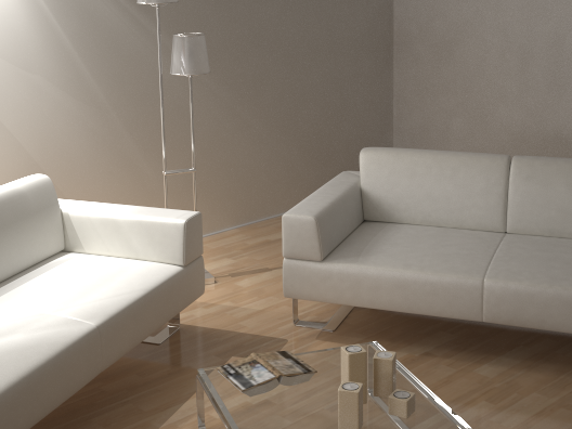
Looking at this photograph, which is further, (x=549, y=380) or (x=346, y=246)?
(x=346, y=246)

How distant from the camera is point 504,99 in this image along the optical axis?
6.16 m

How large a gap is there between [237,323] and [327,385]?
1.25 meters

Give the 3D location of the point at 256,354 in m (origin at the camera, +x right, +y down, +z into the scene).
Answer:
(-0.11, 0.49, 3.42)

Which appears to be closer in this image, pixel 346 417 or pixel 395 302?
pixel 346 417

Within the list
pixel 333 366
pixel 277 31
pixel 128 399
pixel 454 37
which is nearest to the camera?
pixel 333 366

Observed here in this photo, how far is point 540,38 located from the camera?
5.88 meters

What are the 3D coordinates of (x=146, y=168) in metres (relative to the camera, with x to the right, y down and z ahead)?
(-0.80, -0.27, 5.41)

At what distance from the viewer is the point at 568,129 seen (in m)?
5.88

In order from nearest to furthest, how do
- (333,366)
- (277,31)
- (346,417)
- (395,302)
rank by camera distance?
1. (346,417)
2. (333,366)
3. (395,302)
4. (277,31)

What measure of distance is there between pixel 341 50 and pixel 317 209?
2406 mm

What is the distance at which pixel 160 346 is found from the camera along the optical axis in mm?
4261

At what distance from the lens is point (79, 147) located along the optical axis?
16.6 ft

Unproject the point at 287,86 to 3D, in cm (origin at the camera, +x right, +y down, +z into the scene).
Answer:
(1, -83, 607)

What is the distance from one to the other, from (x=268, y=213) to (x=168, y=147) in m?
0.96

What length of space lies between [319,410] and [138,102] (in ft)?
8.71

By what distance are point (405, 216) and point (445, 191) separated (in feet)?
0.76

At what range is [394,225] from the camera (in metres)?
4.60

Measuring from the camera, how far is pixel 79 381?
3.41 metres

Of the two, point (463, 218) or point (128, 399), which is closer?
point (128, 399)

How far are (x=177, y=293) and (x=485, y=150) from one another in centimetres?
301

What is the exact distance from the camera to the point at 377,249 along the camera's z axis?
425cm

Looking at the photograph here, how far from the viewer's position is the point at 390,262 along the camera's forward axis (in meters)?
4.11
